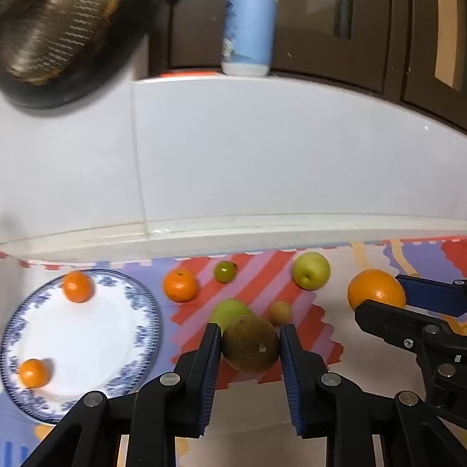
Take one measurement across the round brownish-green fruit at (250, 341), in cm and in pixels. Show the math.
Real size ≈ 2.7 cm
Endpoints: (250, 314), (250, 373)
Size in the image = 373 - 314 = 59 px
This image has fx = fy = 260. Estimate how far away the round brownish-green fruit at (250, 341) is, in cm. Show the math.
Distance = focal length × real size / size in the image = 260 × 2.7 / 59 = 11.9 cm
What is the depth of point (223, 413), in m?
0.20
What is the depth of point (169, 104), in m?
0.24
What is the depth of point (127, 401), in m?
0.07
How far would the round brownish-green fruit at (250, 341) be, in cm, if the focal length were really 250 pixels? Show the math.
Distance = focal length × real size / size in the image = 250 × 2.7 / 59 = 11.4 cm
